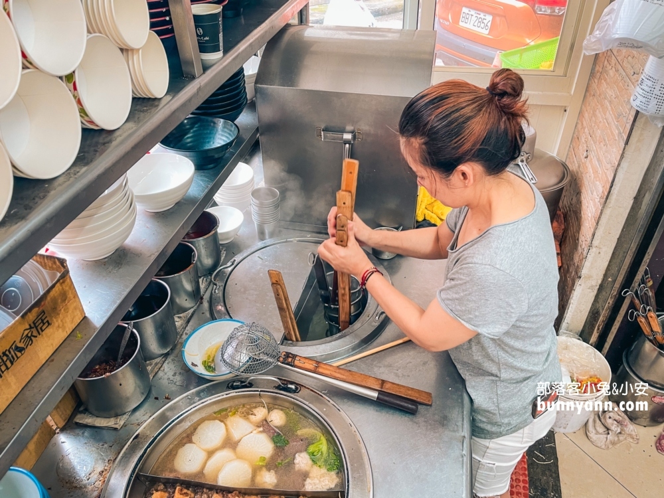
Operator: Tell me how wide the stainless steel pot located at 117,381 is.
Robot: 14cm
Operator: Which of the wooden handle utensil located at 343,234 or the plastic container located at 578,366 is the shorter distance from the camera?
Robot: the wooden handle utensil
Operator: What's the span of the stainless steel steamer located at 296,269 along its longest direction?
Robot: 43cm
Operator: What's the overall length of the plastic container located at 578,366?
Robot: 30cm
Operator: How long is the white ceramic bowl located at 101,85?
Robot: 15cm
Operator: Determine the length of the ladle located at 267,355.
Robot: 46cm
Operator: How far back from the lens is the white ceramic bowl located at 101,85?
Robot: 98cm
